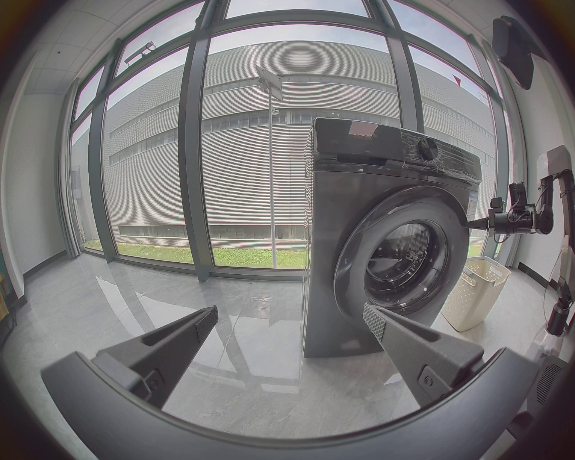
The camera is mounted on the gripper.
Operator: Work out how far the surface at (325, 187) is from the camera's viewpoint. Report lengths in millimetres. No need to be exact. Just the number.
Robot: 331
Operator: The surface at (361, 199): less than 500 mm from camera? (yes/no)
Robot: yes
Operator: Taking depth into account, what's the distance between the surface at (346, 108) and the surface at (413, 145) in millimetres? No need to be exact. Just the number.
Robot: 782
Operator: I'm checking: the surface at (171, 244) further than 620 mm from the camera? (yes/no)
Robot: yes
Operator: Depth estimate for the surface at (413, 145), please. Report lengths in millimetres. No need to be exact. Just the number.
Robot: 280
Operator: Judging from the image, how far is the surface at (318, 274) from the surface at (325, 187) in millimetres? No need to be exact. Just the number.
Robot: 223
